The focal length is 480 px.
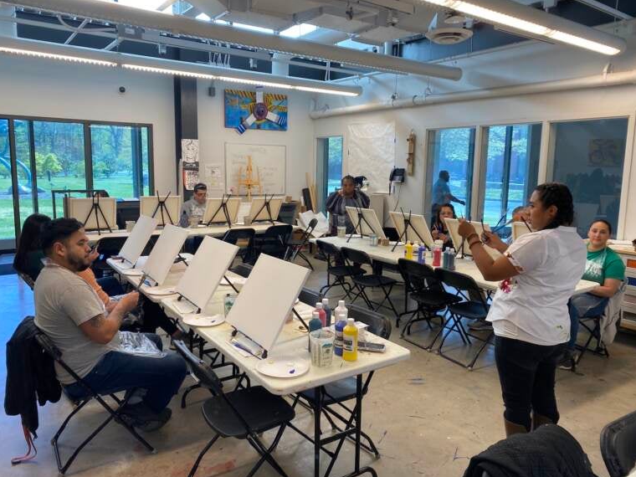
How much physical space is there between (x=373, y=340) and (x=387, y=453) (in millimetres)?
759

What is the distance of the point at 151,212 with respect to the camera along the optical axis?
20.1 ft

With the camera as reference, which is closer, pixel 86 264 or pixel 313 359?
pixel 313 359

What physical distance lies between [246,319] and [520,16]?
3.24m

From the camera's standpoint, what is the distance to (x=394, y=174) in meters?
8.43

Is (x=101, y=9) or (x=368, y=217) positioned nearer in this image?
(x=101, y=9)

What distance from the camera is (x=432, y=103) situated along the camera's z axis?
7.68 metres

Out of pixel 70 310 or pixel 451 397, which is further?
pixel 451 397

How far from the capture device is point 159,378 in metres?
2.76

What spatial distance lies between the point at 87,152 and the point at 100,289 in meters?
5.93

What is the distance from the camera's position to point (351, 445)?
9.44ft

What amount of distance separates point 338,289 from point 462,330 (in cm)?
218

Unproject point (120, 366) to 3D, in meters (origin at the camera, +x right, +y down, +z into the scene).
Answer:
(-1.08, 0.70, 2.64)

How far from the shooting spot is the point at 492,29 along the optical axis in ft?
22.1

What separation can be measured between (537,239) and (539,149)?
4.86 metres

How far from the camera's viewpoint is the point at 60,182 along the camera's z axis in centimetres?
841

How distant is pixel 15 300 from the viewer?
558 cm

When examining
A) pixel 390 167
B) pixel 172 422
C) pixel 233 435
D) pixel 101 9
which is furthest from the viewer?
pixel 390 167

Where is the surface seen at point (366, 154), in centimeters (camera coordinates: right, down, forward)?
(91, -159, 910)

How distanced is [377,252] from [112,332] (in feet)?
11.0

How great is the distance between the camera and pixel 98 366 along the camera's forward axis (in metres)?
2.59

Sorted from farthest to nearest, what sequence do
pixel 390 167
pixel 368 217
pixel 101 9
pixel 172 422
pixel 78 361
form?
pixel 390 167 → pixel 368 217 → pixel 101 9 → pixel 172 422 → pixel 78 361

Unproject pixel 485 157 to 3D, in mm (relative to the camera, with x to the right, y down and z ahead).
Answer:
(2513, -1209, 7208)
